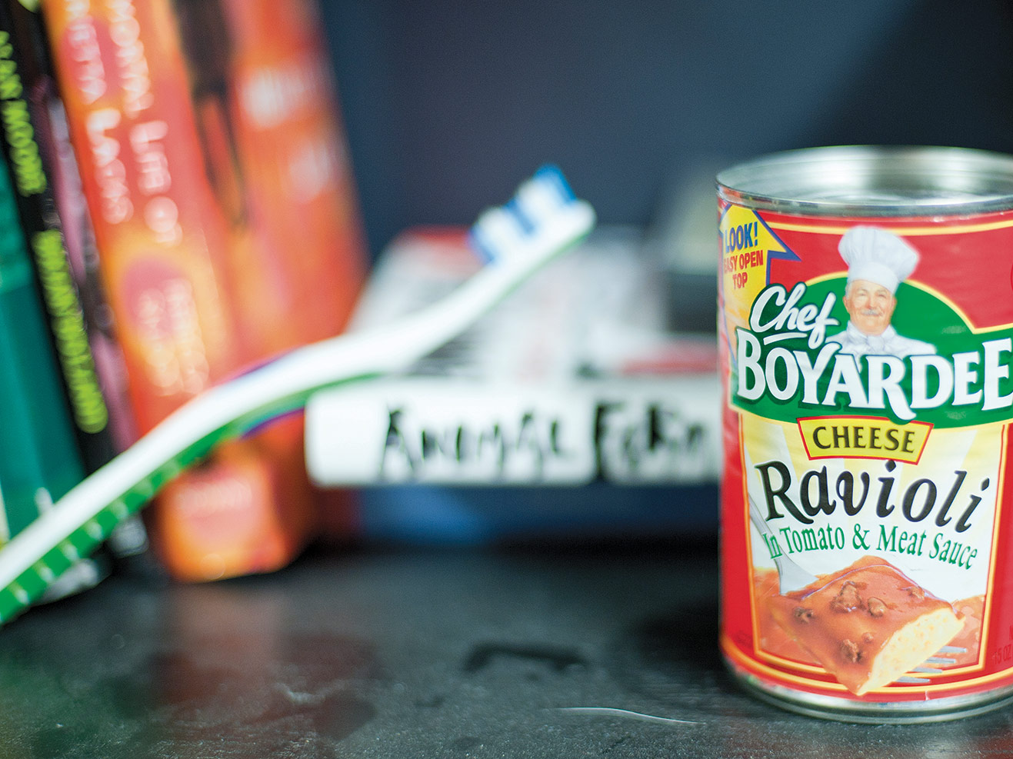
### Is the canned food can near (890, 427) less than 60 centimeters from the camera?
yes

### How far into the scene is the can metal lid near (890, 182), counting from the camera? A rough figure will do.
39 centimeters

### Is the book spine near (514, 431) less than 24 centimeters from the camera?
no

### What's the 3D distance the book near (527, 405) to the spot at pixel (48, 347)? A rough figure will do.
12 centimeters

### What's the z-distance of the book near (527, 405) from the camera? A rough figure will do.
43 centimeters

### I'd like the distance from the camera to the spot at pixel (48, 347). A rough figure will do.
42 centimeters

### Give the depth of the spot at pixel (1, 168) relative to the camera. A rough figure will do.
40 centimeters

